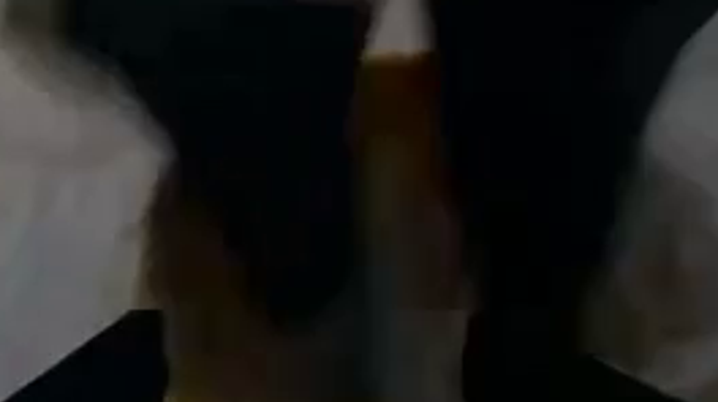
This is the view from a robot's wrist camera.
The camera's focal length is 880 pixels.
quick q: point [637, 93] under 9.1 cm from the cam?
no
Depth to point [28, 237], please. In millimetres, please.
The camera sees point [28, 237] at a depth of 235 mm.
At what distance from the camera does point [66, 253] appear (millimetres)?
The estimated depth of point [66, 253] from the camera is 234 mm.
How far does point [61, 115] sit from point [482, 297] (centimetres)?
Going straight from point [482, 297] to point [61, 115] covers 16.9 cm.
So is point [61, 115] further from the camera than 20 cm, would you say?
yes
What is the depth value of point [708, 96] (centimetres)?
The distance from the camera to point [708, 96] is 31.8 cm.
